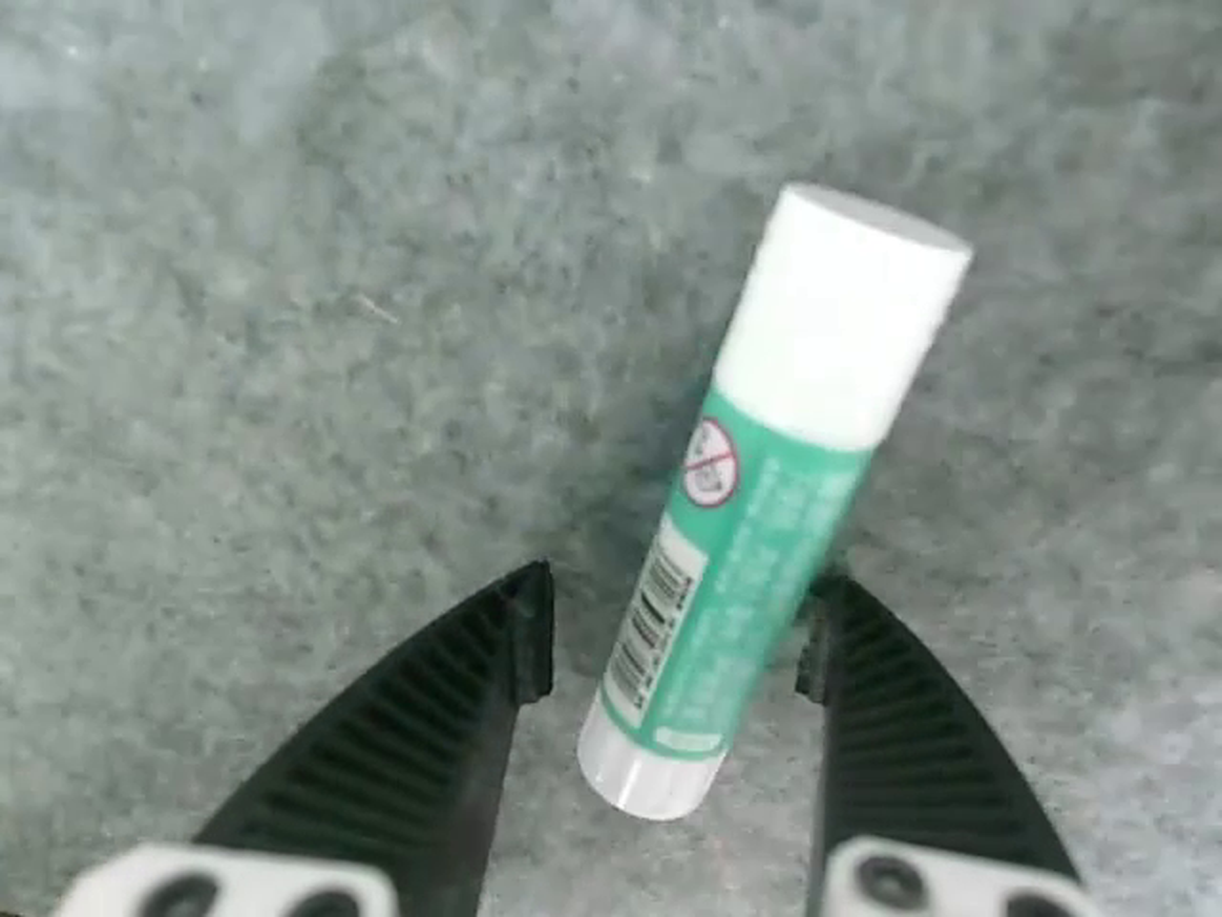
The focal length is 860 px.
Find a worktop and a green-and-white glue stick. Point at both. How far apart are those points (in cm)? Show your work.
Worktop: at (287, 287), depth ≈ 10.5 cm
Green-and-white glue stick: at (783, 478), depth ≈ 9.0 cm
Gap in the image plane ≈ 6.2 cm
Depth gap = 10.5 − 9.0 = 1.5 cm
Total distance = √(gap in the image plane² + depth gap²) = √(6.2² + 1.5²) = 6.4 cm
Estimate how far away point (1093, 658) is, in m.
0.120
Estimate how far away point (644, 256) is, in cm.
10.0
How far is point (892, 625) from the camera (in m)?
0.110
